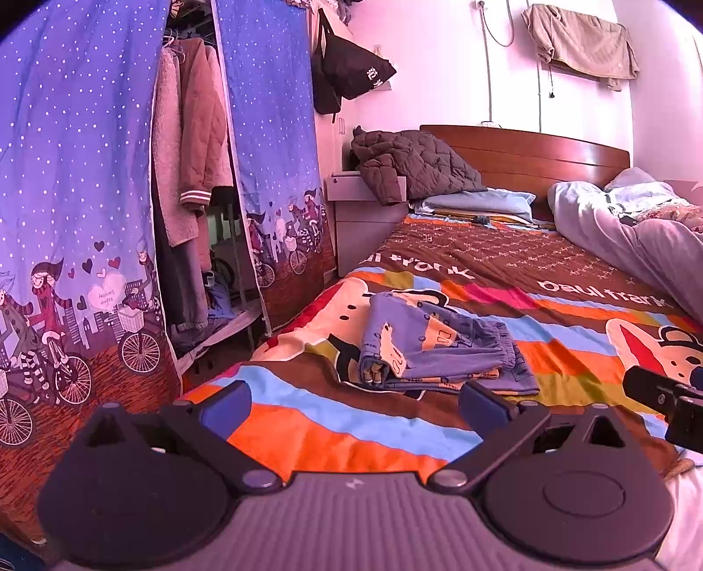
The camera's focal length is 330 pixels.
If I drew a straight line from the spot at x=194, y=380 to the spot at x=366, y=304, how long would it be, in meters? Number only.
0.830

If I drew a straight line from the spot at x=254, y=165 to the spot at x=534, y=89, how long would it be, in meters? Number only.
1.863

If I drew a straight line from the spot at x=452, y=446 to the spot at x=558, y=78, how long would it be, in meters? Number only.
2.347

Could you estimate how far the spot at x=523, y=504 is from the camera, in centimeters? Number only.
4.7

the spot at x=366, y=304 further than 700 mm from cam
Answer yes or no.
No

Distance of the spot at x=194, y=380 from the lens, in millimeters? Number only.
1042

